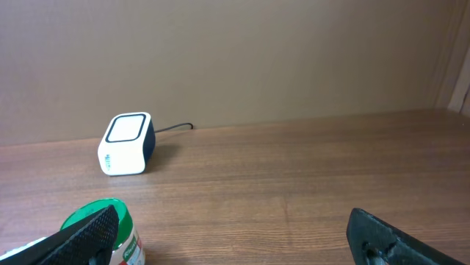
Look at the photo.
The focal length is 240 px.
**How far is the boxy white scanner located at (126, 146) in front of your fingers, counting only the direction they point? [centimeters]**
32.9

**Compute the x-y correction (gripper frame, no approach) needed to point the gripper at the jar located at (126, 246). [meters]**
0.111 to the left / 0.140 down

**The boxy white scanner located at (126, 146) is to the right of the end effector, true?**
no

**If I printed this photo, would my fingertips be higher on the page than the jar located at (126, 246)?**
yes

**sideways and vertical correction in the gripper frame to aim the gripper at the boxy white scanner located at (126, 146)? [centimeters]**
20.6 to the left / 14.4 down

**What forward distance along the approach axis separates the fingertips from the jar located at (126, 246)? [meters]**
0.102

